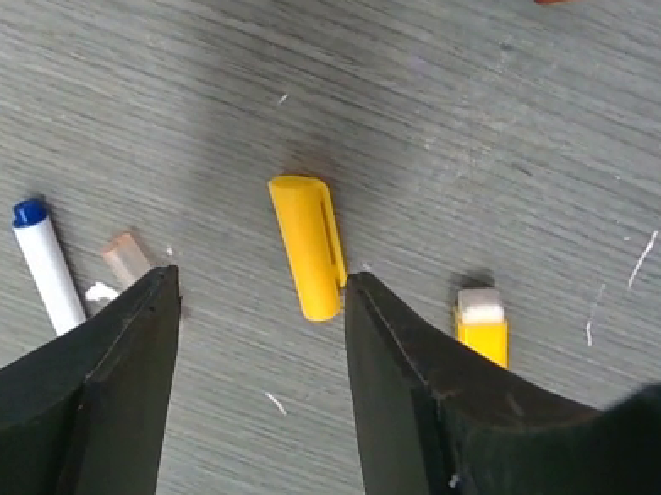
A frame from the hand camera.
To line up with the white pen @ column 32, row 227, the gripper must shift left.
Right now, the yellow pen cap @ column 300, row 198 is 3 cm from the gripper tips.
The fingertips would draw level with the white pen @ column 32, row 227 after a forward move of 3 cm.
